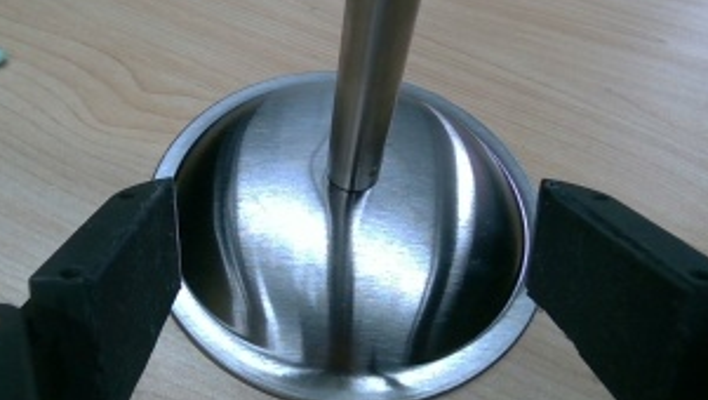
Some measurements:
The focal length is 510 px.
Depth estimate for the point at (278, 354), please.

15.3 cm

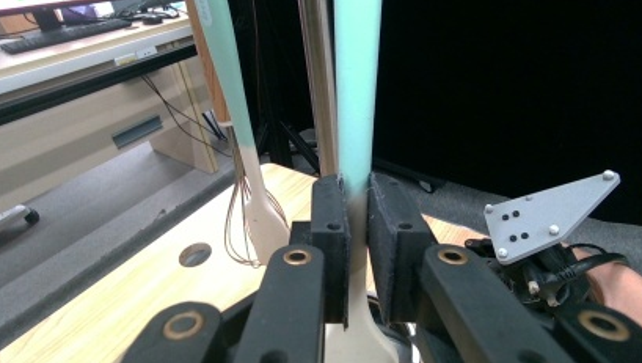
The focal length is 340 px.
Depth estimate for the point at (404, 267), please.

7.8 cm

